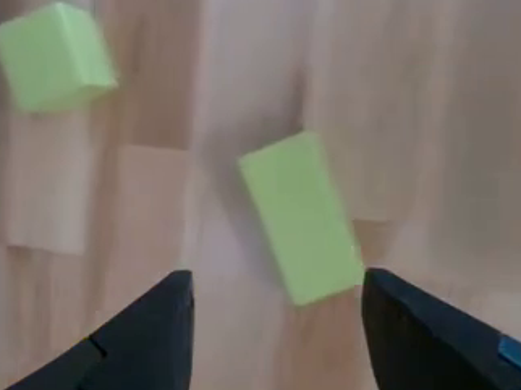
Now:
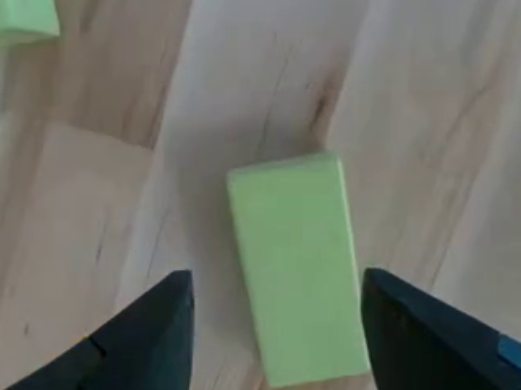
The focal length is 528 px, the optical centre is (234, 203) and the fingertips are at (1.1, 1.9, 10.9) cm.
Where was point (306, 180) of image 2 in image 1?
[291, 150]
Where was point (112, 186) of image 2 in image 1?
[166, 183]
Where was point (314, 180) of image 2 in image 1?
[297, 149]
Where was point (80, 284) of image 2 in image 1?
[156, 254]
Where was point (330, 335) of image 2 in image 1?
[331, 260]
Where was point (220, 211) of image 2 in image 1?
[240, 187]
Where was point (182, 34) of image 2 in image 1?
[196, 69]
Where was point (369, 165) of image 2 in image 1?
[342, 134]
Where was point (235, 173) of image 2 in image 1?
[243, 159]
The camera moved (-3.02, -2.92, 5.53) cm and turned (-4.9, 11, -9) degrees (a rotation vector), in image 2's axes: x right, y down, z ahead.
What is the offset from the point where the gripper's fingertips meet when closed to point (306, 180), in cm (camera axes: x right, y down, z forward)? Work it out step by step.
Match in image 1: (291, 150)
Lens distortion: small
With the camera's turn undone = (291, 150) rotated by (4.9, -11, 9) degrees = (201, 106)
Parallax in x = 201 - 306 = -105 px
Pixels from centre = 201 - 234 = -33 px
Depth = (focal length * move right - pixels from centre * move ahead) / parallax = (528 * (-3.02) - (-33) * 5.53) / (-105) = (-1594.56 - (-182.49)) / (-105) = -1412.07 / (-105) = 13.4 cm
Right of the camera = (x - centre x) * depth / focal length = (306 - 234) * 13.4 / 528 = 1.8 cm
Down from the camera = (y - centre y) * depth / focal length = (180 - 203) * 13.4 / 528 = -0.6 cm
Offset = (right, down, depth) - fingertips = (1.8, -0.6, 13.4) - (1.1, 1.9, 10.9) = (0.7, -2.5, 2.5) cm
Would closing now pinch that exact spot? no
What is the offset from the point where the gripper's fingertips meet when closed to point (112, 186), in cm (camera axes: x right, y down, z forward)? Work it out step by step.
Match in image 1: (166, 183)
Lens distortion: small
With the camera's turn undone = (166, 183) rotated by (4.9, -11, 9) degrees = (66, 116)
Parallax in y = 116 - 186 = -70 px
Pixels from centre = 116 - 203 = -87 px
Depth = (focal length * move down - pixels from centre * move ahead) / parallax = (528 * (-2.92) - (-87) * 5.53) / (-70) = (-1541.76 - (-481.11)) / (-70) = -1060.65 / (-70) = 15.2 cm
Right of the camera = (x - centre x) * depth / focal length = (112 - 234) * 15.2 / 528 = -3.5 cm
Down from the camera = (y - centre y) * depth / focal length = (186 - 203) * 15.2 / 528 = -0.5 cm
Offset = (right, down, depth) - fingertips = (-3.5, -0.5, 15.2) - (1.1, 1.9, 10.9) = (-4.6, -2.4, 4.3) cm
Would closing now pinch that exact spot? no
